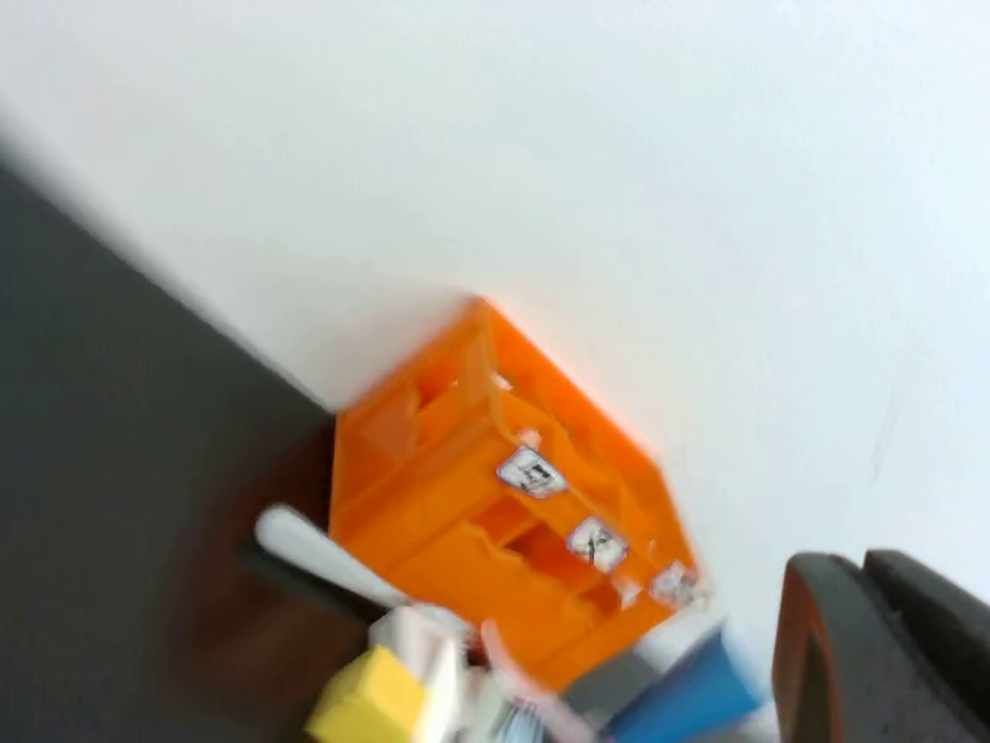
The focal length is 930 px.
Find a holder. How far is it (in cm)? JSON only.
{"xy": [495, 496], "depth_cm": 48.3}
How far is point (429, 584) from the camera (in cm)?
52.9
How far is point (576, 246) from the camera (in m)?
0.562
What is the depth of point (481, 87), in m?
0.505
